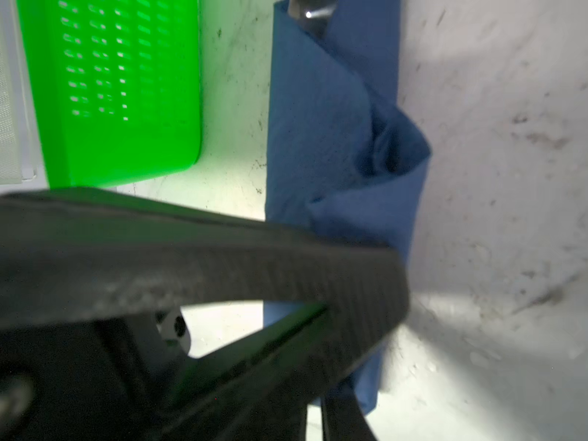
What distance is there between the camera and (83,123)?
153mm

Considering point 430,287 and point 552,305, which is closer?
point 552,305

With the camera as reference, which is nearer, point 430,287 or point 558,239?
point 558,239

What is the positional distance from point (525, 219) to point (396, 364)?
2.95 inches

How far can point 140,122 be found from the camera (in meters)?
0.18

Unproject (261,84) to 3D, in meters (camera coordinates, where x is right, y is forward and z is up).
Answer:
(-0.020, 0.155, 0.080)

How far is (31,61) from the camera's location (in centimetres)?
13.2

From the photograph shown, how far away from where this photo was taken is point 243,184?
182mm

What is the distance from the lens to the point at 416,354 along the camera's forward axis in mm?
100

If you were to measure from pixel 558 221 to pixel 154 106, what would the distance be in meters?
0.23

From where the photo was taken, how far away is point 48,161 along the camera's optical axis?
0.15 meters

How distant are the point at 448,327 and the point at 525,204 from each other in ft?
0.16

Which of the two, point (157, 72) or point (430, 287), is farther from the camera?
point (157, 72)

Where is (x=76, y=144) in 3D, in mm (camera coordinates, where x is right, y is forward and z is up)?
(-126, 152, 42)

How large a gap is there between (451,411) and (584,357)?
48mm

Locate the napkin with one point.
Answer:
(325, 133)

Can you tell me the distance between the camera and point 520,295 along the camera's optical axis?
0.07 meters

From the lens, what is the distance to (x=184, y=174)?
265 mm
